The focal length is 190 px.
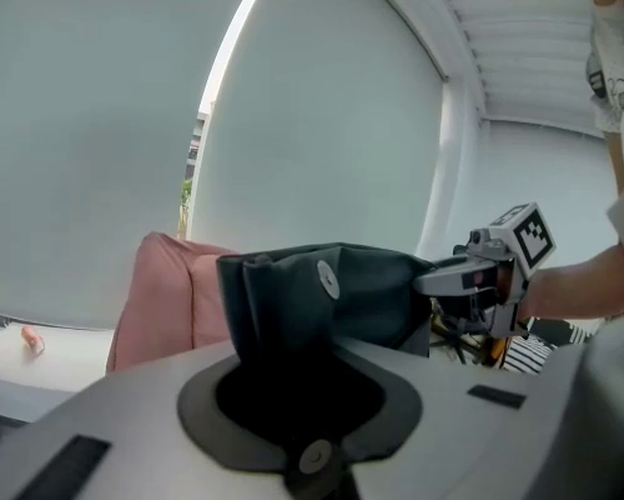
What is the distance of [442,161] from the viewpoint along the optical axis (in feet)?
5.030

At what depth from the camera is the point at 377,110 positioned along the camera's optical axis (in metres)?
0.877

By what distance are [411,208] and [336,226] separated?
0.843 metres

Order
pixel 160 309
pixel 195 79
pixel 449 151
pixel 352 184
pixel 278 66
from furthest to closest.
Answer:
1. pixel 449 151
2. pixel 352 184
3. pixel 278 66
4. pixel 195 79
5. pixel 160 309

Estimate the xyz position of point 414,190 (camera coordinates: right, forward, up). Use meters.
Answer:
(0.818, 1.368, 0.457)

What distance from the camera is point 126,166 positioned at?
352 millimetres

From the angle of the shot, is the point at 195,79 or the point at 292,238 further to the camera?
the point at 292,238

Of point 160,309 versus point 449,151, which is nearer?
point 160,309

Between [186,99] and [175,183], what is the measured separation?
0.260m

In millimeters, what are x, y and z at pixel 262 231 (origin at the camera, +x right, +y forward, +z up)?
(-188, 698, 69)

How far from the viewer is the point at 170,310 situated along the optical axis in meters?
0.336

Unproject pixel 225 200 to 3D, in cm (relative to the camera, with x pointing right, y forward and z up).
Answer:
(-29.0, 57.8, 16.6)

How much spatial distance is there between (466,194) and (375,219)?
1.506 metres

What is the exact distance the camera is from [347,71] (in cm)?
69.0

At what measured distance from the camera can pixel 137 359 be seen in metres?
0.240

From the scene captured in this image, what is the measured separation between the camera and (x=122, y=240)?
400 millimetres

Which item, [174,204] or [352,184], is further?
[352,184]

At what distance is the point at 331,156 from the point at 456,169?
4.831 feet

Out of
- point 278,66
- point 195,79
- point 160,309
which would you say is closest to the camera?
point 160,309

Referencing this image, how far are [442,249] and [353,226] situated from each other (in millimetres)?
1152

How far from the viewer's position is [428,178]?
148.5 cm

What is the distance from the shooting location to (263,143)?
589 millimetres

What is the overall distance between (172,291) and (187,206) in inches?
11.55
